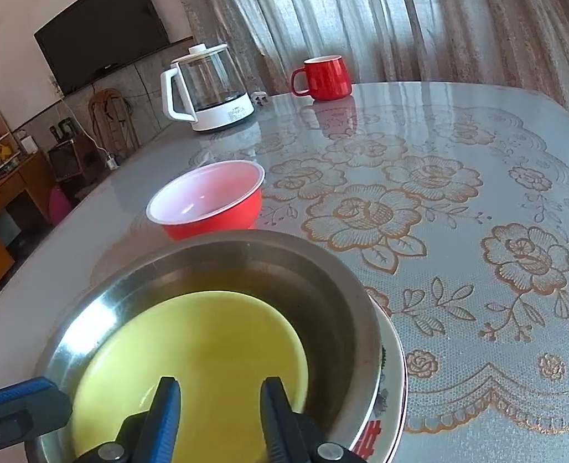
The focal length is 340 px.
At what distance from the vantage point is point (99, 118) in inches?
82.79

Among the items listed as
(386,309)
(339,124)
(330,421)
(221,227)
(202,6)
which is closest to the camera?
(330,421)

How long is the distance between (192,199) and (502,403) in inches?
12.84

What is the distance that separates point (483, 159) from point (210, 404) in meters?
0.40

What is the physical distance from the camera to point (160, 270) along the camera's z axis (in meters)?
0.20

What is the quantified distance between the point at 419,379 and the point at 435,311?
5.4 cm

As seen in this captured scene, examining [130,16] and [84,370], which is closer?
[84,370]

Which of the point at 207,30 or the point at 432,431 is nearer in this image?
the point at 432,431

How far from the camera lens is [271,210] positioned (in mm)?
355

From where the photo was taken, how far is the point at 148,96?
202.7 cm

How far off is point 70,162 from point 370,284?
8.982ft

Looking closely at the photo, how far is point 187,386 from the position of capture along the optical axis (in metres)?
0.15

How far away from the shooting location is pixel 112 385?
14.8cm

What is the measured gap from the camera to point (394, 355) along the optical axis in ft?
0.48

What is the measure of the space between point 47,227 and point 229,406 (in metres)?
3.10

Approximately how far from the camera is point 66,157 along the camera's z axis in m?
2.27

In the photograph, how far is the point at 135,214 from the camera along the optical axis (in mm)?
436

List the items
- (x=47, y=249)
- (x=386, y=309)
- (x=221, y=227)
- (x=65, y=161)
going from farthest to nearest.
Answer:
(x=65, y=161), (x=47, y=249), (x=221, y=227), (x=386, y=309)

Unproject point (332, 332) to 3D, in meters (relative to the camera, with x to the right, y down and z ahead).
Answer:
(0.022, 0.042, 0.142)

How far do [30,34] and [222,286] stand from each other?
2847mm

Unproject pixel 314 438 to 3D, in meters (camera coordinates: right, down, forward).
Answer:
(0.010, 0.053, 0.077)

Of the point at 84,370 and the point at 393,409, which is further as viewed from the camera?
the point at 84,370

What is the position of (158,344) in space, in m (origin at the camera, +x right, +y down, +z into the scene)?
(-0.067, 0.060, 0.167)
